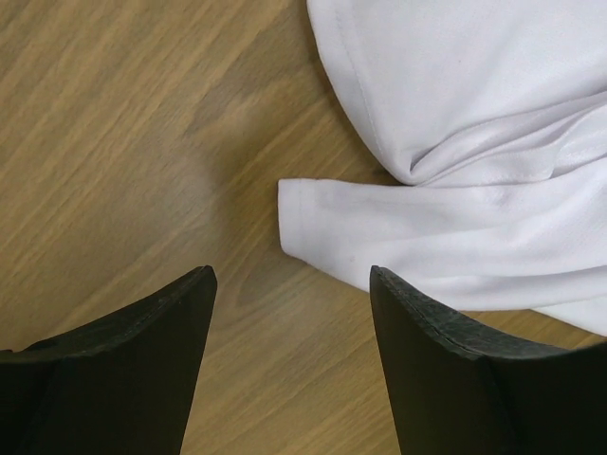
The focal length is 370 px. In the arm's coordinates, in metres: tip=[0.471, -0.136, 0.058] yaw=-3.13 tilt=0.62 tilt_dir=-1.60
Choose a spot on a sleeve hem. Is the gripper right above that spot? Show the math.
Sleeve hem: at (309, 215)
Spot straight below the gripper: (292, 249)
Offset right in the picture ≈ 0.009 m
Offset up in the picture ≈ 0.016 m
Picture right, in the arm's axes = (cos(yaw), sin(yaw)) = (cos(-3.13), sin(-3.13)) = (-1.000, -0.012)
Picture up, in the arm's axes = (-sin(yaw), cos(yaw)) = (0.012, -1.000)
Move = offset right * picture right + offset up * picture up = 0.009 * (-1.000, -0.012) + 0.016 * (0.012, -1.000) = (-0.009, -0.016) m
New position = tip + move = (0.471, -0.136) + (-0.009, -0.016) = (0.462, -0.152) m
Distance to move = sqrt((-0.009)^2 + (-0.016)^2) = 0.018 m
Lined up (within 0.02 m)? 0.018 < 0.02, so yes
